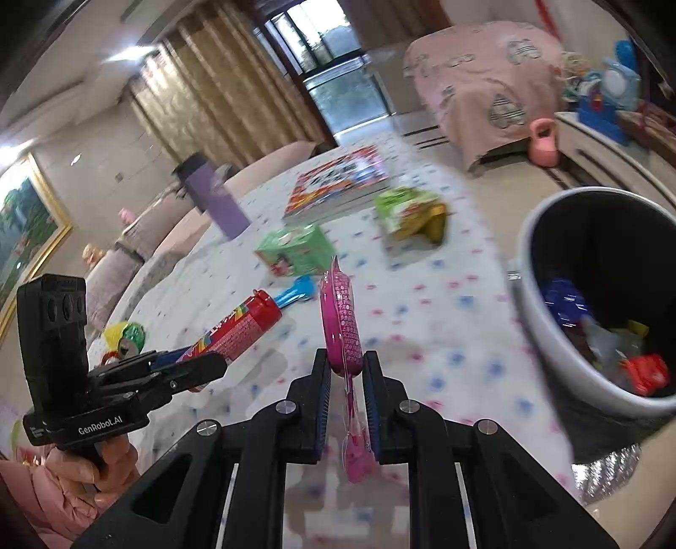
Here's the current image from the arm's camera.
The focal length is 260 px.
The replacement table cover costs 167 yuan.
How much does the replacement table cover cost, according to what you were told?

It costs 167 yuan.

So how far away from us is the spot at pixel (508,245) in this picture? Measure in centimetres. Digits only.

77.7

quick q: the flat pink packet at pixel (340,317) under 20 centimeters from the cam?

Yes

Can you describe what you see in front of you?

My black gripper holds a pink item over a table with a spotted cloth and assorted packages, with a white bin of wrappers to the right and a living room behind, while a person's hand holds another gripper on the left.

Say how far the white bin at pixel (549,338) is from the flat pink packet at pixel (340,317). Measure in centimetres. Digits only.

11.5

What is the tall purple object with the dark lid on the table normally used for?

Holding drinks

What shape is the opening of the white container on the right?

Round

